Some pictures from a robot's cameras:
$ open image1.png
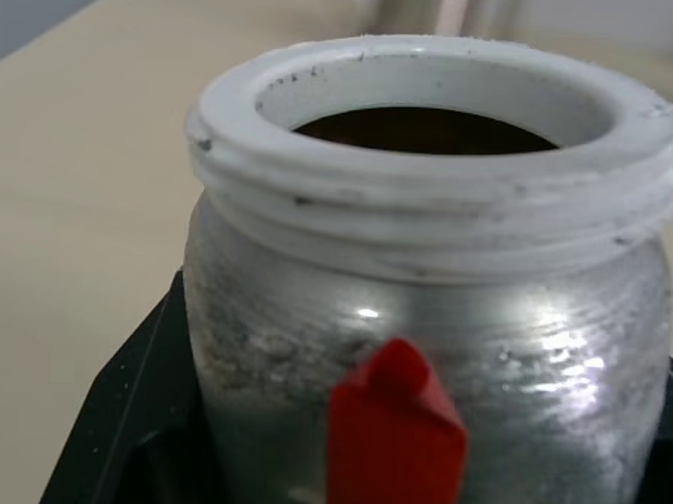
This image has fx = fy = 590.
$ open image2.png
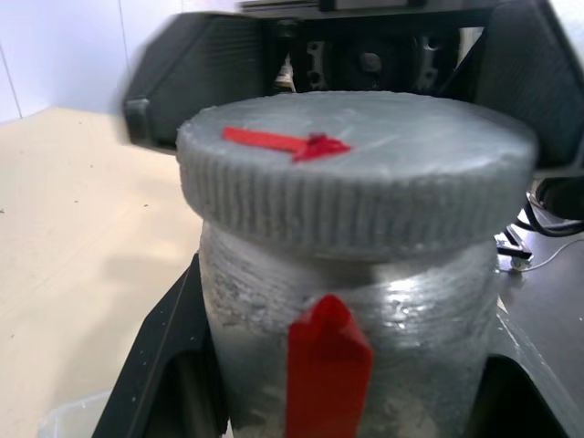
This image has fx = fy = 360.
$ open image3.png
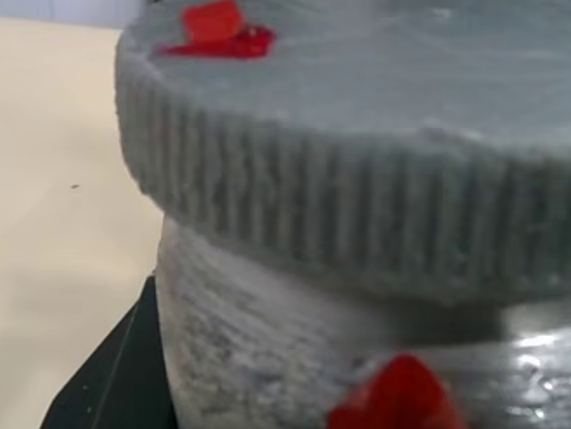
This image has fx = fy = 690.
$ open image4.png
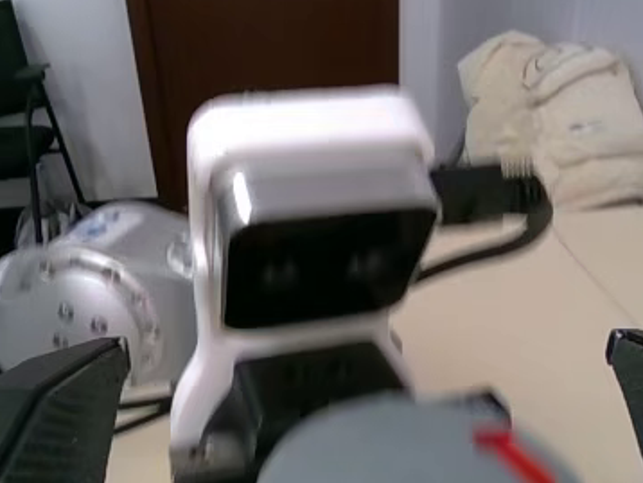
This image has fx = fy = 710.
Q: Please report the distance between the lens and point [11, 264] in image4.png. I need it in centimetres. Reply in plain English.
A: Point [11, 264] in image4.png is at a depth of 27 centimeters.
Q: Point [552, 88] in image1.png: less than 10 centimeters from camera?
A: Yes.
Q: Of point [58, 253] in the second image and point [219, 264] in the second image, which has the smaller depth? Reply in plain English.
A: Looking at point [58, 253] in the second image and point [219, 264] in the second image, the camera sits closer to point [219, 264] in the second image.
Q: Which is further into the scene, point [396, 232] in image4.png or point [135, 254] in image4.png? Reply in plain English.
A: For point [396, 232] in image4.png versus point [135, 254] in image4.png, the deeper object is point [135, 254] in image4.png.
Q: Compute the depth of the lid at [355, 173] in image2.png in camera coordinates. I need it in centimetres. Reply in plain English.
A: From the lens, the lid at [355, 173] in image2.png is about 5 centimeters away.
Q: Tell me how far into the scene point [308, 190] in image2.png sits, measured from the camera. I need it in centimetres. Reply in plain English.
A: Relative to the camera, point [308, 190] in image2.png sits at a depth of 5 centimeters.
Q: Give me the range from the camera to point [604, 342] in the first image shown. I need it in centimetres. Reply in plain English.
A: The estimated depth of point [604, 342] in the first image shown from the camera is 6 centimeters.
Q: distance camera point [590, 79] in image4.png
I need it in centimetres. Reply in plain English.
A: From the lens, point [590, 79] in image4.png is about 112 centimeters away.
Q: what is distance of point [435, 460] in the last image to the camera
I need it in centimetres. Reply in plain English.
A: From the lens, point [435, 460] in the last image is about 10 centimeters away.
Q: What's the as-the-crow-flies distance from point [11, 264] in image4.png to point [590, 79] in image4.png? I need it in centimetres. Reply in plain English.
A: Point [11, 264] in image4.png and point [590, 79] in image4.png sit about 104 centimeters from each other.
